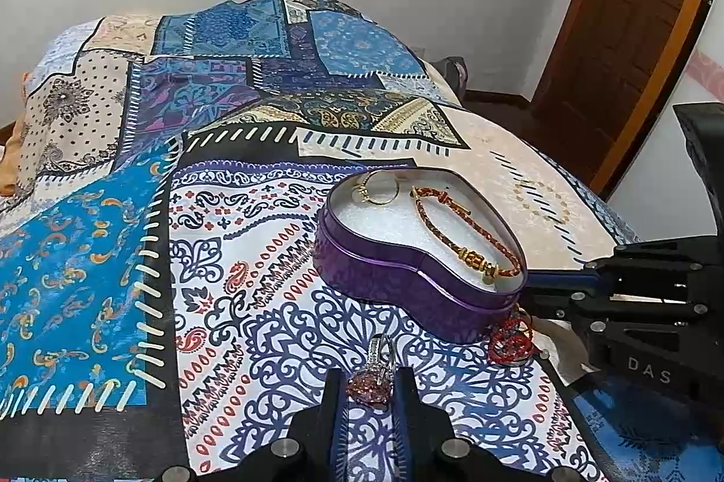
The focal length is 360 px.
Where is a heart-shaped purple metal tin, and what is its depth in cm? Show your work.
Pixel: (406, 278)
Edge pixels: (325, 199), (523, 290)
Span in the image = sqrt((523 - 325)^2 + (290 - 199)^2) = 218 px
Physical span: about 9.9 cm
Depth = focal length * physical span / span in the image = 360 * 9.9 / 218 = 16.3 cm
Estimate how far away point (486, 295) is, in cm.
14.7
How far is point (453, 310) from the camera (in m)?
0.154
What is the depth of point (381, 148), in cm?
25.8
